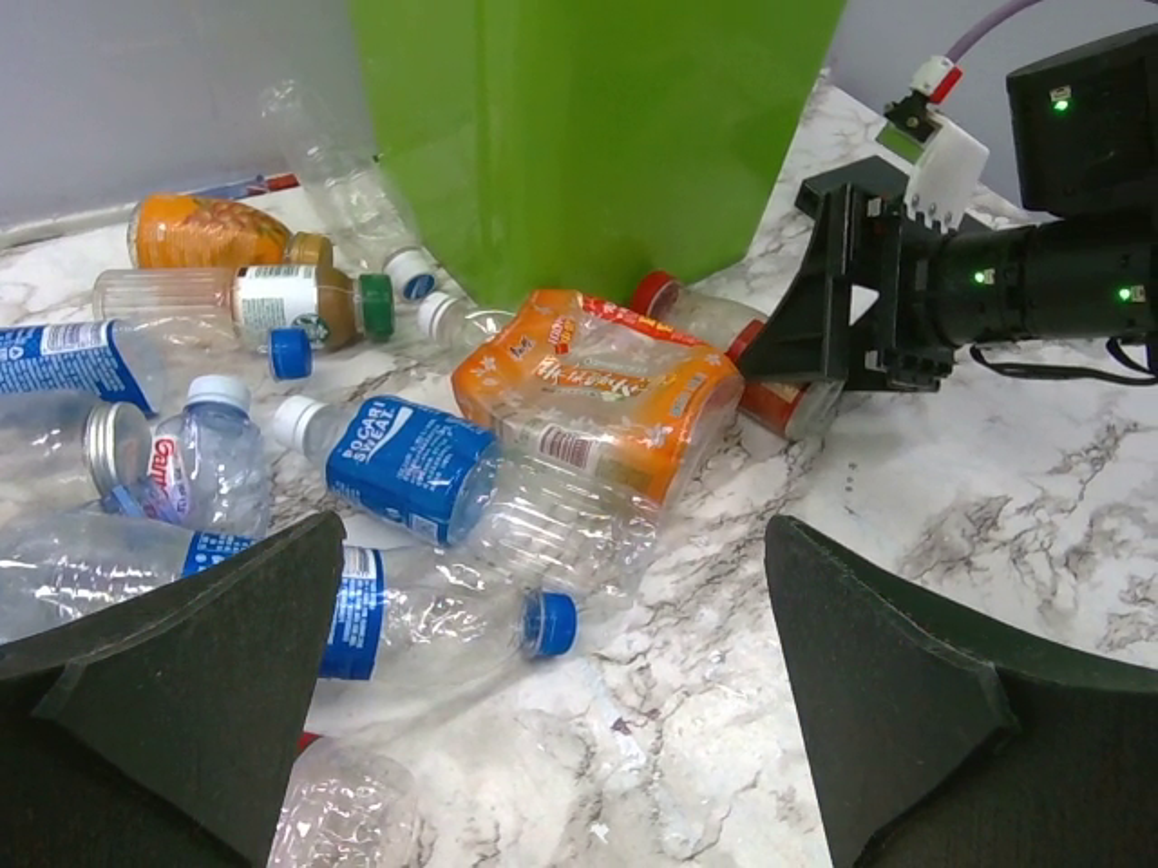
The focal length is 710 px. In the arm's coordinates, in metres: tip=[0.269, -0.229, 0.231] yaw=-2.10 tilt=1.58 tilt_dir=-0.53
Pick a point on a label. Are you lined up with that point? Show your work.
Label: pixel (404, 460)
Where the gripper would land if it went straight down: (522, 802)
Offset right in the image ≈ -0.066 m
Offset up in the image ≈ 0.136 m
Image right, in the arm's axes = (cos(yaw), sin(yaw)) = (cos(-2.10), sin(-2.10)) = (-0.505, -0.863)
Image up, in the arm's axes = (-sin(yaw), cos(yaw)) = (0.863, -0.505)
Move = offset right · image right + offset up · image up = -0.066 · (-0.505, -0.863) + 0.136 · (0.863, -0.505) = (0.151, -0.012) m
Target = tip + move = (0.269, -0.229) + (0.151, -0.012) = (0.420, -0.241) m
Distance to move = √(0.151² + (-0.012)²) = 0.151 m
Lined up (within 0.02 m)? 0.151 ≥ 0.02, so no
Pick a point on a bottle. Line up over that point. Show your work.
Bottle: pixel (210, 465)
Where the gripper would land if it went straight down: (522, 802)
Offset right in the image ≈ -0.171 m
Offset up in the image ≈ 0.147 m
Image right, in the arm's axes = (cos(yaw), sin(yaw)) = (cos(-2.10), sin(-2.10)) = (-0.505, -0.863)
Image up, in the arm's axes = (-sin(yaw), cos(yaw)) = (0.863, -0.505)
Move = offset right · image right + offset up · image up = -0.171 · (-0.505, -0.863) + 0.147 · (0.863, -0.505) = (0.213, 0.073) m
Target = tip + move = (0.269, -0.229) + (0.213, 0.073) = (0.482, -0.156) m
Distance to move = √(0.213² + 0.073²) = 0.225 m
Lined up before the move (within 0.02 m)? 0.225 ≥ 0.02, so no
